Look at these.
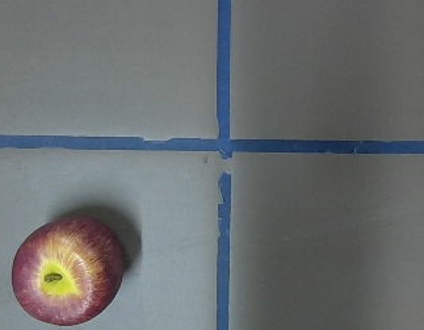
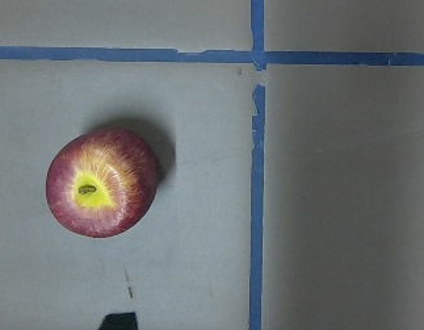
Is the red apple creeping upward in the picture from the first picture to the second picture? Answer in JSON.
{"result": "yes"}
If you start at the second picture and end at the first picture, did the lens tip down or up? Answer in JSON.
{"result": "up"}
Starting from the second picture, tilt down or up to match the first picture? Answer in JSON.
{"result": "up"}
